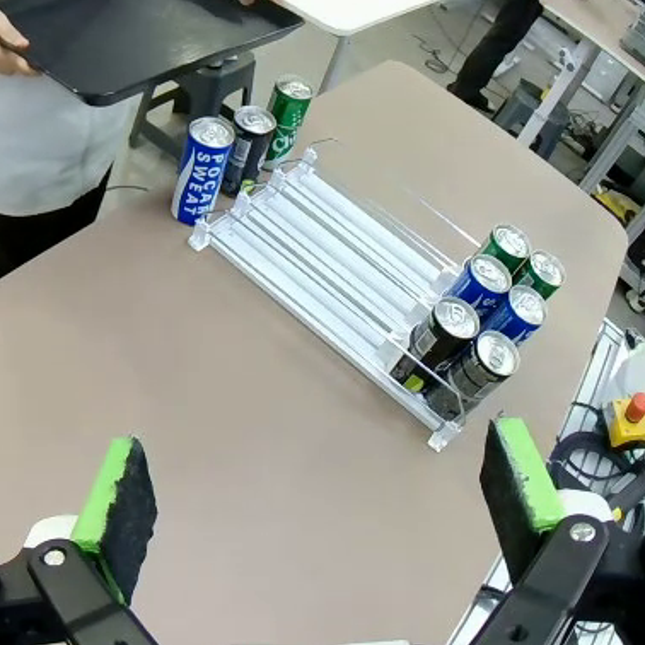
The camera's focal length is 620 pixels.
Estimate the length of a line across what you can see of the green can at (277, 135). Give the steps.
True size ≈ 13.5 cm
Opposite edges: (265, 168), (299, 76)
Size in pixels = √((299 - 265)² + (168 - 76)²) = 98 px
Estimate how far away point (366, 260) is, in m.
0.790
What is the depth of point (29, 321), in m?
0.607
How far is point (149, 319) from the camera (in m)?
0.651
